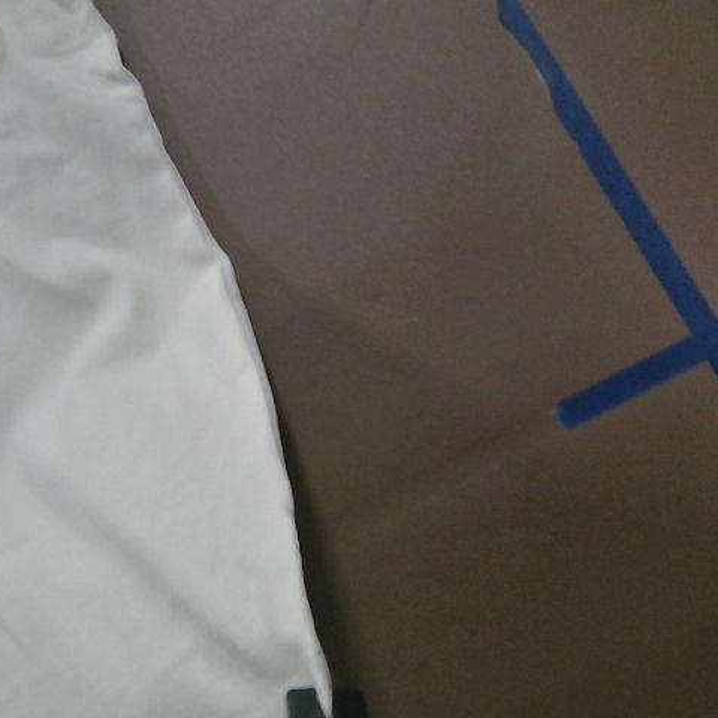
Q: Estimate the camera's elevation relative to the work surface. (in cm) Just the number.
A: 26.7
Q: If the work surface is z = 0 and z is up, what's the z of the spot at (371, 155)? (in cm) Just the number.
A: 0.0
